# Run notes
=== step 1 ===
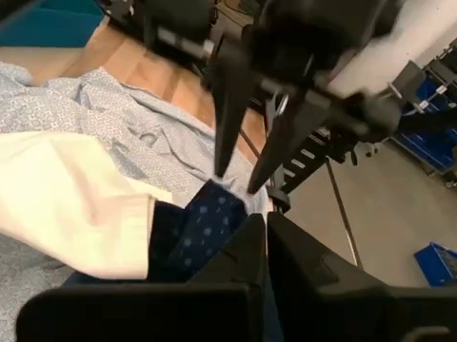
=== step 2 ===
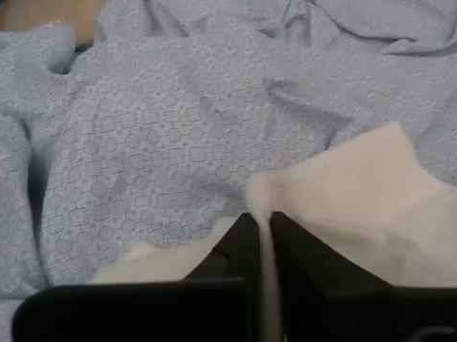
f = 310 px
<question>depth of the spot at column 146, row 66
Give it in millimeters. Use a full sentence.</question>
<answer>The spot at column 146, row 66 sits 177 millimetres from the camera.</answer>
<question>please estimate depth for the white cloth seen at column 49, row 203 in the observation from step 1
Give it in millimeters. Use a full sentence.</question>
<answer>The distance from the camera to the white cloth seen at column 49, row 203 in the observation from step 1 comes out to 208 millimetres.</answer>
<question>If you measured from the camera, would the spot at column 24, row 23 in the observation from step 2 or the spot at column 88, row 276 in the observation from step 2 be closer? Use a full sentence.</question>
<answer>Between the spot at column 24, row 23 in the observation from step 2 and the spot at column 88, row 276 in the observation from step 2, the lens is nearest to the spot at column 88, row 276 in the observation from step 2.</answer>
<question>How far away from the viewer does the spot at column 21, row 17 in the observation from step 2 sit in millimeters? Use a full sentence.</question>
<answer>The spot at column 21, row 17 in the observation from step 2 has a depth from the camera of 251 millimetres.</answer>
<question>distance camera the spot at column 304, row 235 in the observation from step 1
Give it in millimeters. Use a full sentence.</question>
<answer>The spot at column 304, row 235 in the observation from step 1 is at a depth of 83 millimetres.</answer>
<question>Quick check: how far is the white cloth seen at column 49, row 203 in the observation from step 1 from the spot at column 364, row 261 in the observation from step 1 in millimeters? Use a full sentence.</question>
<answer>The distance separating the white cloth seen at column 49, row 203 in the observation from step 1 and the spot at column 364, row 261 in the observation from step 1 is roughly 2440 millimetres.</answer>
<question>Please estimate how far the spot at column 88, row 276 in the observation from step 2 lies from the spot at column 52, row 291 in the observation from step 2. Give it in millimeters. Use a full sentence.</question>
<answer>Between the spot at column 88, row 276 in the observation from step 2 and the spot at column 52, row 291 in the observation from step 2, the distance is 119 millimetres.</answer>
